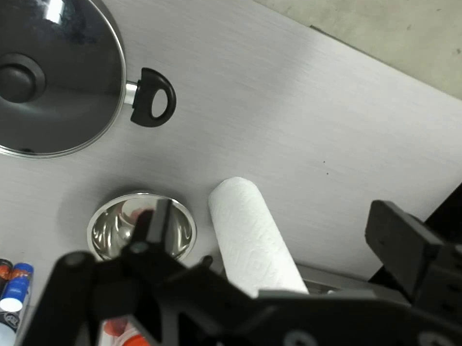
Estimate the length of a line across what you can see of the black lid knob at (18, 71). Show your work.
Actual size ≈ 6.0 cm
Edges: (18, 54), (18, 103)
Size in the image = 103 − 54 = 49 px
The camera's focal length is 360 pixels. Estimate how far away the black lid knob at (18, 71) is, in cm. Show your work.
Depth = focal length × actual size / size in the image = 360 × 6.0 / 49 = 44.1 cm
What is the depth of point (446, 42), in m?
1.140
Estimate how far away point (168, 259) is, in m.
0.110
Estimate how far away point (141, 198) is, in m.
0.614
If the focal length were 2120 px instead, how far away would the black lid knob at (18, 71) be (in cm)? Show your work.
Depth = focal length × actual size / size in the image = 2120 × 6.0 / 49 = 259.6 cm
